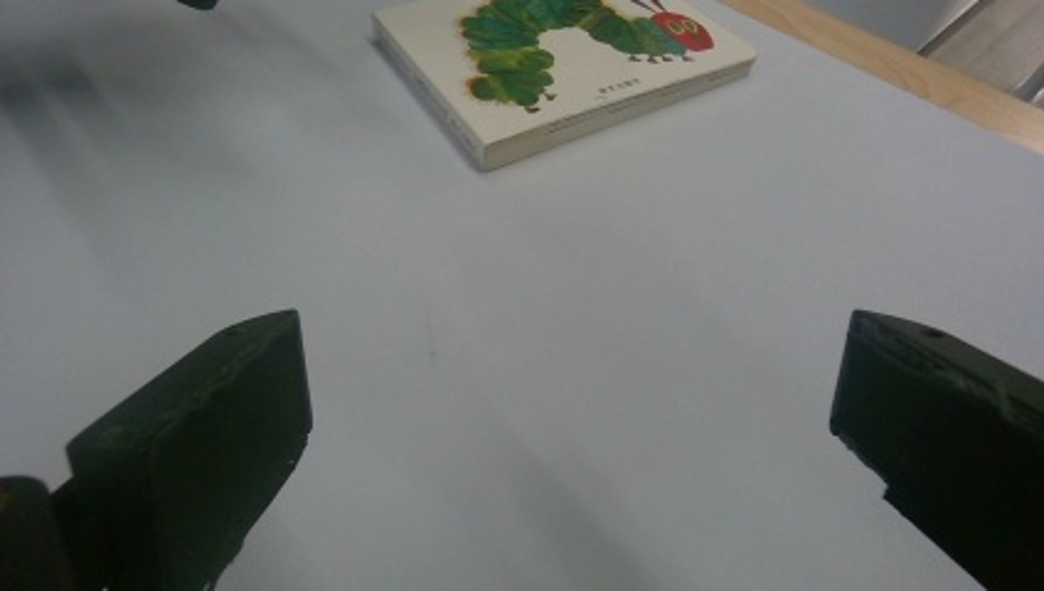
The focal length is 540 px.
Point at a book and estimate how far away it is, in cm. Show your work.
Pixel: (535, 70)
Edges: (417, 84), (720, 84)
Size in the image = 720 - 417 = 303 px
Physical size: about 16.3 cm
Distance from the camera = focal length * physical size / size in the image = 540 * 16.3 / 303 = 29.0 cm
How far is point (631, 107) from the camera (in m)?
0.268
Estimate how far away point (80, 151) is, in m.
0.239
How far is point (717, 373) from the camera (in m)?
0.191
